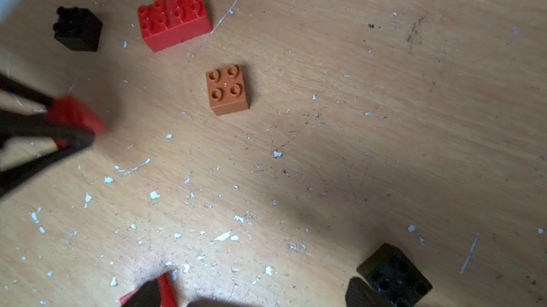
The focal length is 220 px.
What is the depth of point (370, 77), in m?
0.193
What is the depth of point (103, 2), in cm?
24.2
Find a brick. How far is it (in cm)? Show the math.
Position in the image: (224, 80)
Edge pixels: (208, 93), (244, 86)
Apparent size = sqrt((244 - 208)^2 + (93 - 86)^2) = 37 px
Physical size ≈ 3.1 cm
Distance from the camera = focal length * physical size / apparent size = 220 * 3.1 / 37 = 18.4 cm
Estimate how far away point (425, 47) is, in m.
0.191
